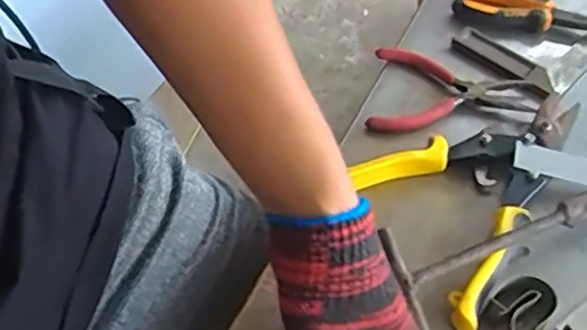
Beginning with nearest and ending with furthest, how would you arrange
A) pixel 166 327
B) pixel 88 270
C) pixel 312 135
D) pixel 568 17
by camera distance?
pixel 312 135
pixel 88 270
pixel 166 327
pixel 568 17

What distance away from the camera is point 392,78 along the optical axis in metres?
0.588

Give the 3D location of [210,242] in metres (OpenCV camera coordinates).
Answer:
(-0.069, 0.063, 0.514)

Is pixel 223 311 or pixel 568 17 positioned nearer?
pixel 223 311

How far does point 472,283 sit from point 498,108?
0.189 m

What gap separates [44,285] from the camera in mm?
394

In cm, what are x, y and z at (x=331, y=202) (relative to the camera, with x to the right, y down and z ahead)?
(1.9, 1.9, 32.3)

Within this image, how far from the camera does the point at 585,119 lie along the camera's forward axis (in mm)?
552

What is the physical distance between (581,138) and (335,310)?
1.118ft

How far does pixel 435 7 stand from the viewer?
699 mm

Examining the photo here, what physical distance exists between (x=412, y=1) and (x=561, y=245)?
1.377 meters

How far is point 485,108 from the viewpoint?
21.89 inches

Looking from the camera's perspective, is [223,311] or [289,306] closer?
[289,306]

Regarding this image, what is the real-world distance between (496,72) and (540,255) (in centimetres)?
19.3

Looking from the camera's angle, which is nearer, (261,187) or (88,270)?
(261,187)

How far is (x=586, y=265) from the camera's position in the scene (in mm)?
461

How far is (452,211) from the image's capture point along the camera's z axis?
1.629ft

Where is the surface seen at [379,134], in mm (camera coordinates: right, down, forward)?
(76, -27, 545)

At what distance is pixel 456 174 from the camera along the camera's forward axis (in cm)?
51.7

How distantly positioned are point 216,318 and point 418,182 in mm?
200

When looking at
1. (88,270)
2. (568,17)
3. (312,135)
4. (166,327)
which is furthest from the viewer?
(568,17)

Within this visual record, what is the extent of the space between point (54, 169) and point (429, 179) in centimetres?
29.1

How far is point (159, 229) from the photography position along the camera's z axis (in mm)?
487
